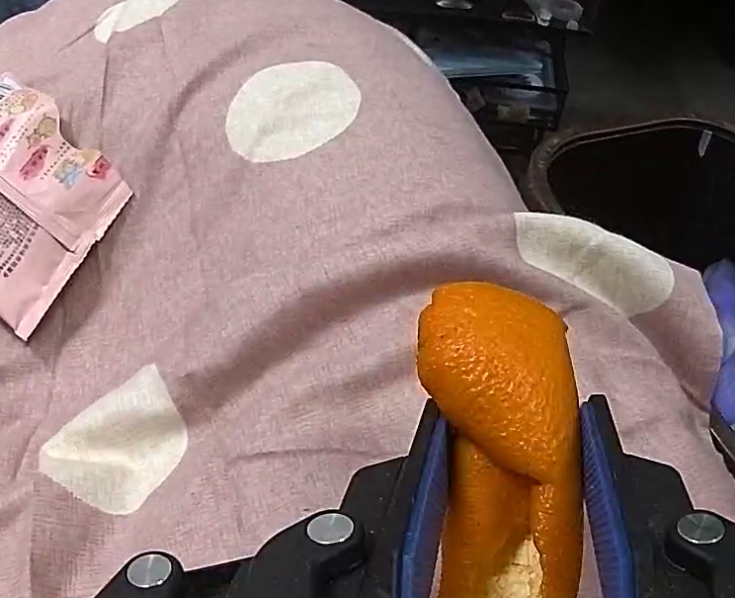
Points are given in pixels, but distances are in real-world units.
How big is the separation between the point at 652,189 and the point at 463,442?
0.385 m

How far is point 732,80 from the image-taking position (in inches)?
70.69

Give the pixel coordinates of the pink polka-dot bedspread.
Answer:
(201,310)

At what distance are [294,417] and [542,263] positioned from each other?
98mm

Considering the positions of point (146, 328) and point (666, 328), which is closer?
point (666, 328)

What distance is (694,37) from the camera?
201.8 centimetres

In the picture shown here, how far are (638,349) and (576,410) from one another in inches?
3.88

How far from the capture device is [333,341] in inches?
7.52

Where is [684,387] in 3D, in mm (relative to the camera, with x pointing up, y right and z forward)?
(-36, 120, 210)

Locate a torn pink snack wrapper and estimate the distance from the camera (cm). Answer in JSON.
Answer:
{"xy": [8, 207], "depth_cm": 26.3}

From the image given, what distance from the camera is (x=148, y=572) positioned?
74mm

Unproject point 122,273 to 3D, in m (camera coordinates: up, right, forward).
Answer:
(0.010, -0.119, 0.276)

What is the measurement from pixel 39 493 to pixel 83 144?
0.189 m

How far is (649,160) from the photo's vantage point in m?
0.406

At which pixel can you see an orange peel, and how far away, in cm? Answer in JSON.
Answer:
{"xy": [507, 469], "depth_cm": 10.9}

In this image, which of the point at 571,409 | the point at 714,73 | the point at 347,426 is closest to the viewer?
the point at 571,409

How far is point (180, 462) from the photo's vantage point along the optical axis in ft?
0.612

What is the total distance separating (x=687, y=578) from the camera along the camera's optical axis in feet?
0.215

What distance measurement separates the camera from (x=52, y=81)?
314mm

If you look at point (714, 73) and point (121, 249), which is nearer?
point (121, 249)
